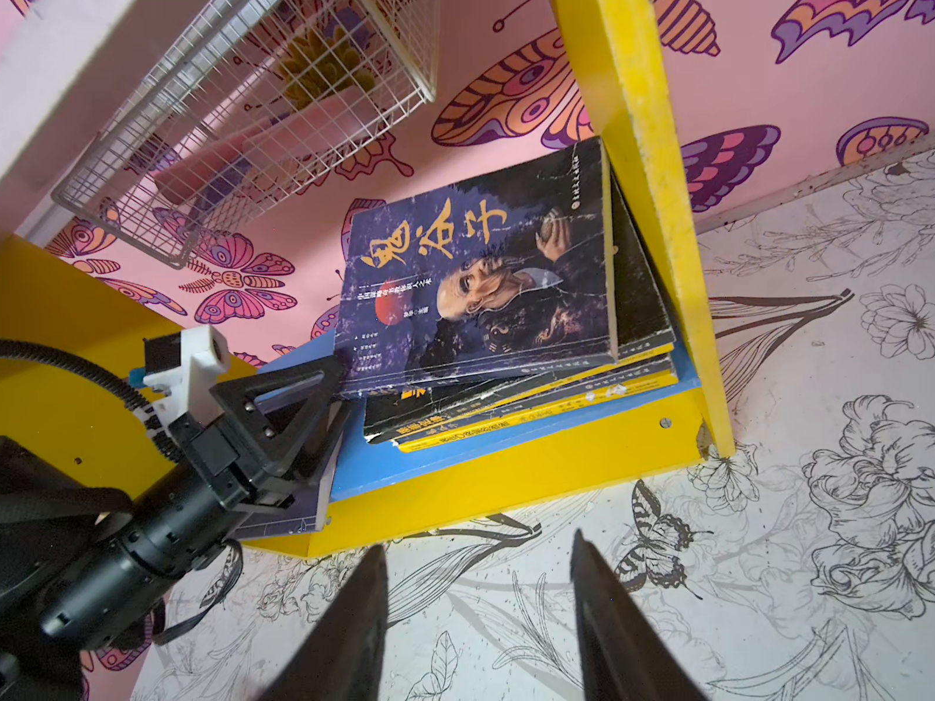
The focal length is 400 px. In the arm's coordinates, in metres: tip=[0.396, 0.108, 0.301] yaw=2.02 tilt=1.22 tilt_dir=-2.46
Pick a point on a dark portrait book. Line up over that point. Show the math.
Dark portrait book: pixel (478, 293)
Going straight down, the gripper lands at: (687, 644)
Offset right in the picture ≈ -0.037 m
Offset up in the picture ≈ 0.162 m
Picture right, in the arm's axes = (cos(yaw), sin(yaw)) = (cos(2.02), sin(2.02)) = (-0.434, 0.901)
Picture up, in the arm's axes = (-sin(yaw), cos(yaw)) = (-0.901, -0.434)
Move = offset right × picture right + offset up × picture up = -0.037 × (-0.434, 0.901) + 0.162 × (-0.901, -0.434) = (-0.130, -0.104) m
Goal = tip + move = (0.396, 0.108) + (-0.130, -0.104) = (0.266, 0.004) m
Distance to move = √((-0.130)² + (-0.104)²) = 0.166 m
Already lined up (within 0.02 m)? 0.166 ≥ 0.02, so no
